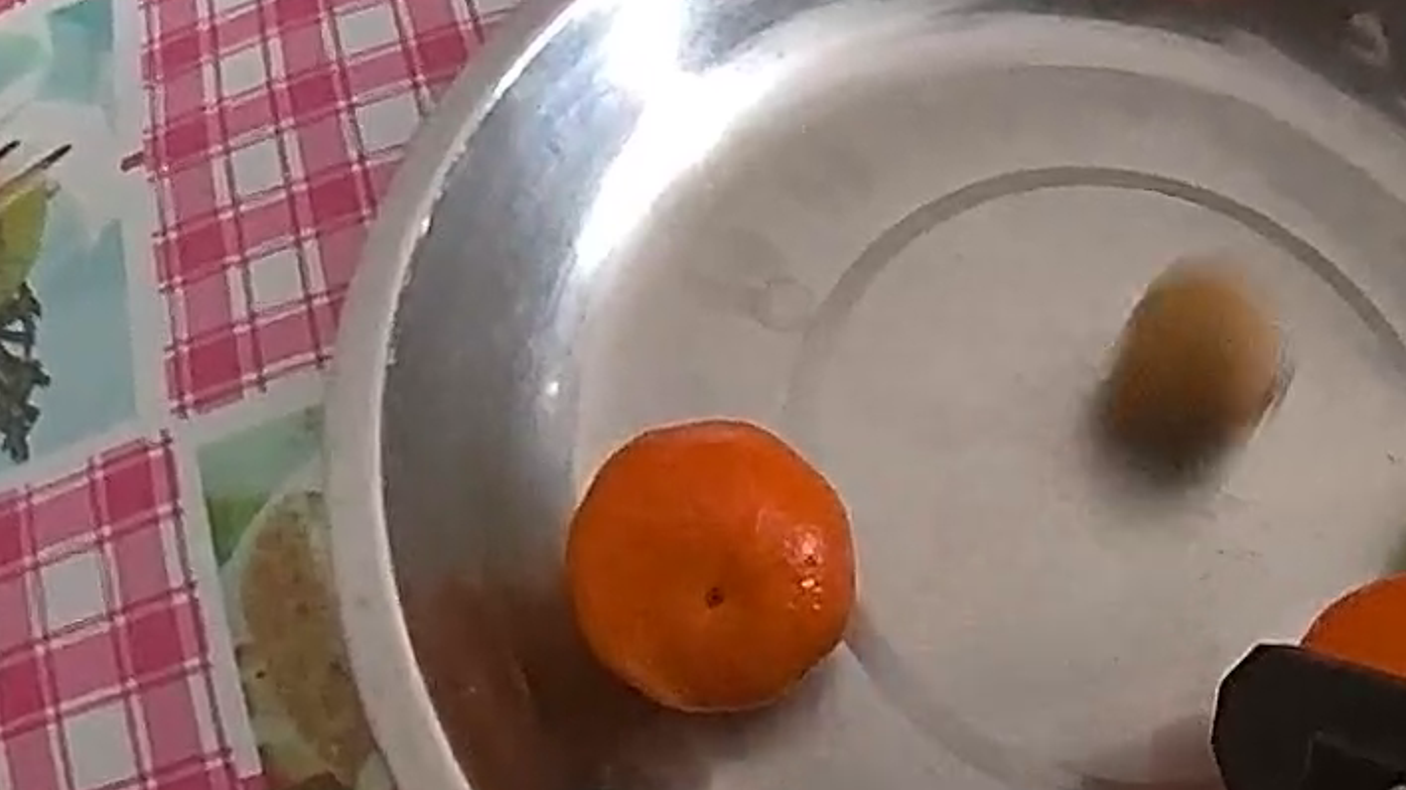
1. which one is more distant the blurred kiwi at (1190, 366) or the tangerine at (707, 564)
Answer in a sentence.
Comparing the blurred kiwi at (1190, 366) with the tangerine at (707, 564), the object at greater depth is the blurred kiwi.
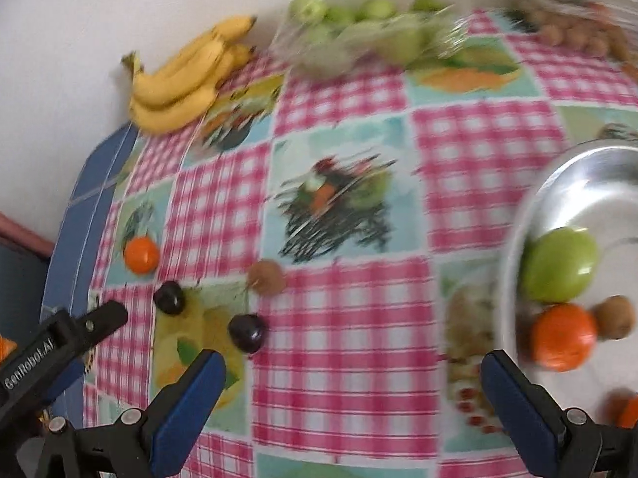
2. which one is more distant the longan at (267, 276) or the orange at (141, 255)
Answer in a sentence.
Comparing the longan at (267, 276) with the orange at (141, 255), the object at greater depth is the orange.
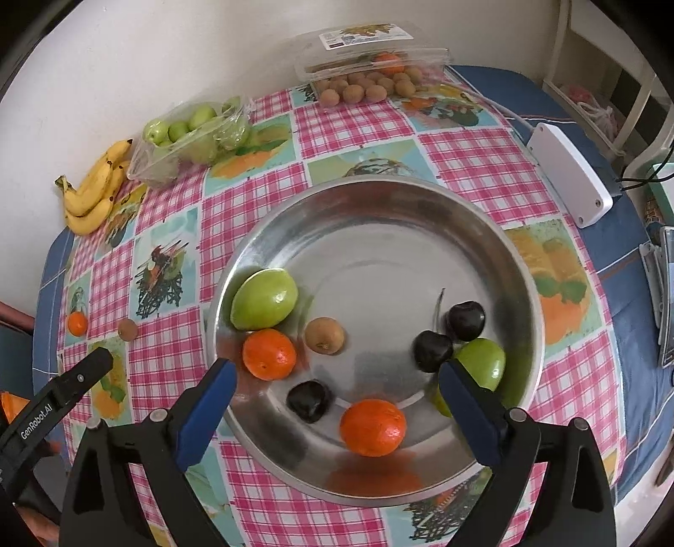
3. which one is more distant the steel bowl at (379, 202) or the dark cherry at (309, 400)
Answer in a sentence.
Comparing the steel bowl at (379, 202) with the dark cherry at (309, 400), the object at greater depth is the steel bowl.
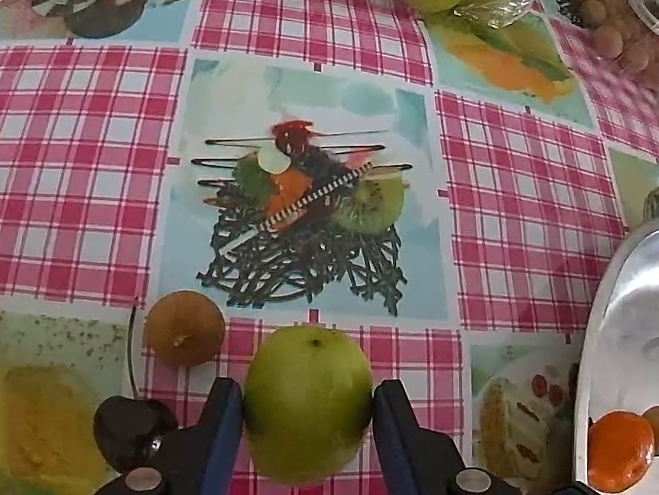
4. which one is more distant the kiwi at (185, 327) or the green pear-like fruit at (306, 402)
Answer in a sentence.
Comparing the kiwi at (185, 327) with the green pear-like fruit at (306, 402), the object at greater depth is the kiwi.
